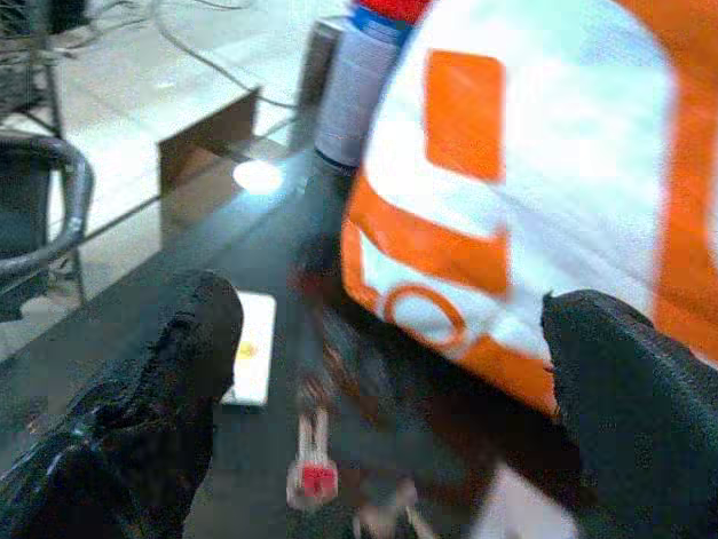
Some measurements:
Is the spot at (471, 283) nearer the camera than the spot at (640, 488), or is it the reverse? the spot at (640, 488)
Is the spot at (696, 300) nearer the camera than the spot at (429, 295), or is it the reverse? the spot at (696, 300)
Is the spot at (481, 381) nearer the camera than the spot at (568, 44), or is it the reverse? the spot at (568, 44)
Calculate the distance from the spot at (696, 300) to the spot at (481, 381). about 14 cm
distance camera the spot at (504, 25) about 20 cm
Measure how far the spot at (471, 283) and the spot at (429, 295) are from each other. about 3 cm
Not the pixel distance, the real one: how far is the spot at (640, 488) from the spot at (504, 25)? about 19 cm
